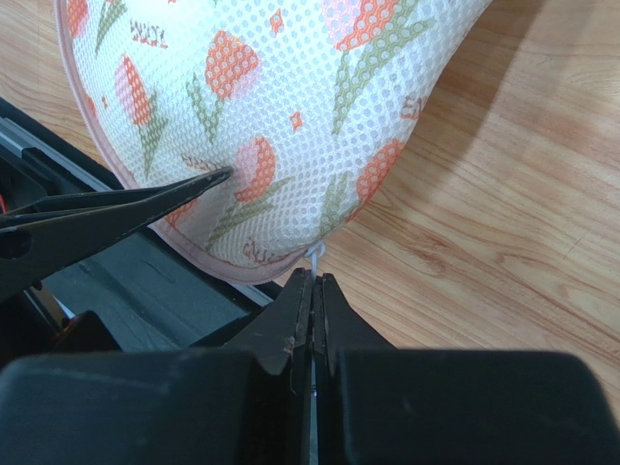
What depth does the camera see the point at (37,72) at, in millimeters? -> In this image, the depth of the point at (37,72) is roughly 294 mm.
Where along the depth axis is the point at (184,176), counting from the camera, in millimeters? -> Relative to the camera, the point at (184,176) sits at a depth of 167 mm.
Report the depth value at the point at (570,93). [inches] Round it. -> The point at (570,93) is at a depth of 5 in.
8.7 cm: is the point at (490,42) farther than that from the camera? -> yes
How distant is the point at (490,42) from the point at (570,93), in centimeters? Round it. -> Measured in 3D, the distance from the point at (570,93) to the point at (490,42) is 3 cm.
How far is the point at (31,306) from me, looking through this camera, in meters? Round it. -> From the viewpoint of this photo, the point at (31,306) is 0.16 m away.
